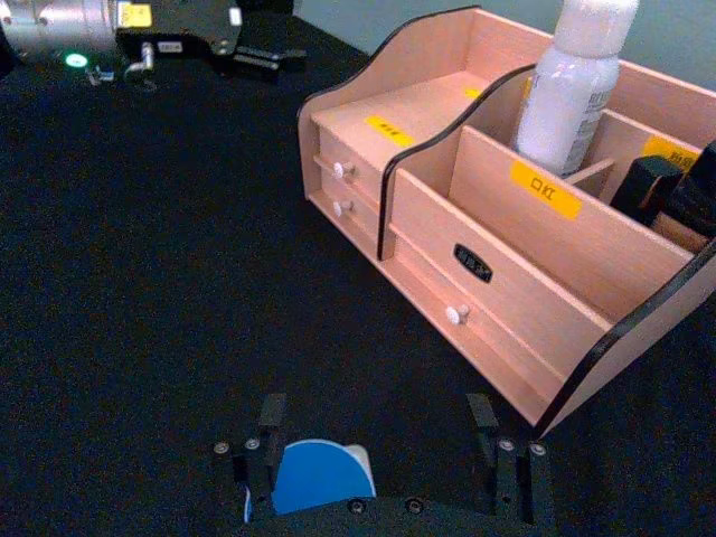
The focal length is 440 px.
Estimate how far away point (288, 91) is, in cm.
57.7
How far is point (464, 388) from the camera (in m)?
0.278
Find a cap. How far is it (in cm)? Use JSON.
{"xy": [593, 27], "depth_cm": 22.2}
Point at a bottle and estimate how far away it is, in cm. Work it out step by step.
Pixel: (577, 72)
Endpoints: (539, 63), (610, 93)
Apparent size = √((610 - 539)² + (93 - 63)²) = 77 px
Actual size ≈ 4.3 cm
Distance from the camera = focal length · actual size / apparent size = 440 · 4.3 / 77 = 24.6 cm
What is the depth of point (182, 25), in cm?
35.5
